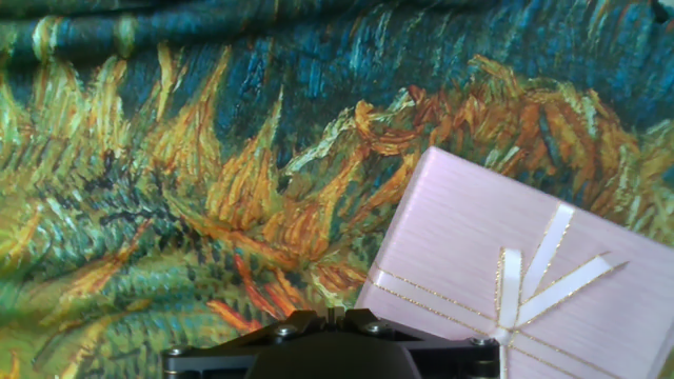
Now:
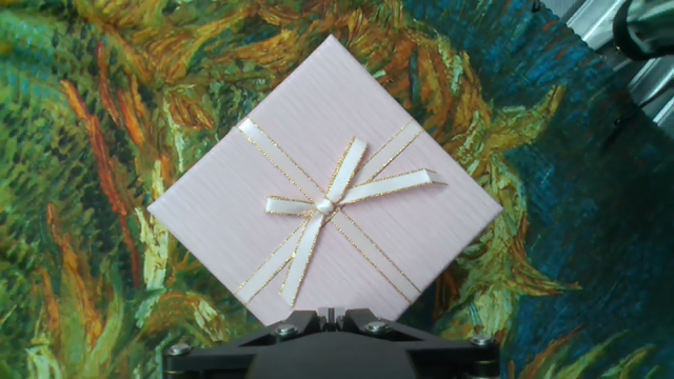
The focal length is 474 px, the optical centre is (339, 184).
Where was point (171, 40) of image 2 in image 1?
[301, 220]
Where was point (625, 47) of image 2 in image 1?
out of view
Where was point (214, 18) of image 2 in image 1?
[331, 175]
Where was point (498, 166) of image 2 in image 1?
[661, 193]
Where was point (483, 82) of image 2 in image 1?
[619, 112]
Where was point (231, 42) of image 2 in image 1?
[361, 195]
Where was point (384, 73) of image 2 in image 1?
[518, 148]
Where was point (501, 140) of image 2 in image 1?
[655, 164]
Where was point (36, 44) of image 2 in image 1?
[174, 286]
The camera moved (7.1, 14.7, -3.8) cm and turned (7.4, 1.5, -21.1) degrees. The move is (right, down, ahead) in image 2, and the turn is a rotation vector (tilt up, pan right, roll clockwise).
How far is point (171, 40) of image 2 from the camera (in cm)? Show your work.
In image 1: (301, 220)
Lens distortion: small
With the camera's turn undone = (301, 220) rotated by (-7.4, -1.5, 21.1) degrees = (266, 262)
Disparity in y = 262 - 40 = 222 px
Pixels from centre = 262 - 184 = 78 px
Depth = (focal length · move down - pixels from centre · move ahead) / disparity = (474 · 14.7 - 78 · (-3.8)) / 222 = (6967.8 - (-296.4)) / 222 = 7264.2 / 222 = 32.7 cm
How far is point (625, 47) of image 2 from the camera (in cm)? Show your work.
In image 1: out of view, so can't triangulate
Estimated depth ≈ 37.4 cm
